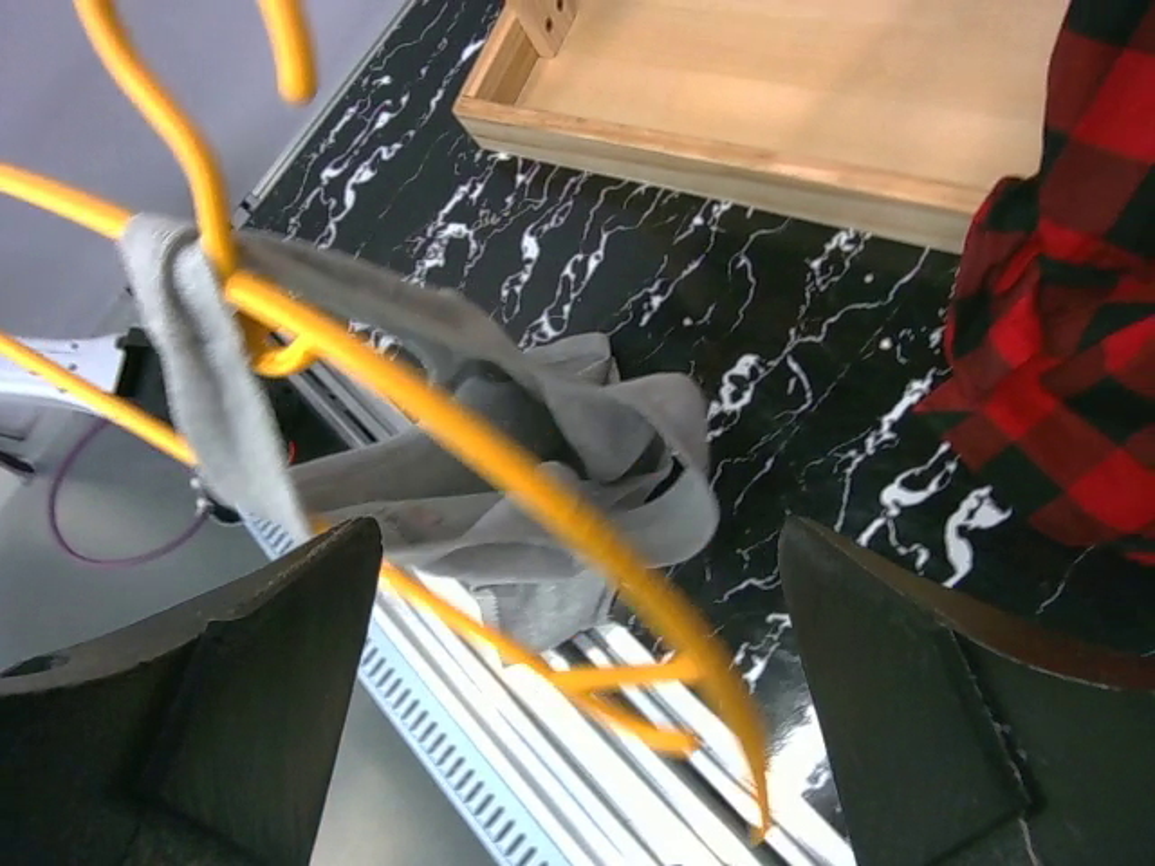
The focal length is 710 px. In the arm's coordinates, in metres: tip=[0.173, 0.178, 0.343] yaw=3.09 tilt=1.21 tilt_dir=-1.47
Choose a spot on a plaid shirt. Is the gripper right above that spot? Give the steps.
Plaid shirt: pixel (1044, 406)
Where the gripper would land: (601, 543)
Gap right in the picture ≈ 0.160 m
Gap up in the picture ≈ 0.114 m
Picture right, in the arm's axes = (cos(yaw), sin(yaw)) = (cos(3.09), sin(3.09)) = (-0.999, 0.052)
Picture up, in the arm's axes = (-sin(yaw), cos(yaw)) = (-0.052, -0.999)
Move = gap right × picture right + gap up × picture up = 0.160 × (-0.999, 0.052) + 0.114 × (-0.052, -0.999) = (-0.166, -0.106) m
New position = tip + move = (0.173, 0.178) + (-0.166, -0.106) = (0.007, 0.072) m
Length of the move = √((-0.166)² + (-0.106)²) = 0.197 m
Lined up (within 0.02 m)? 0.197 ≥ 0.02, so no
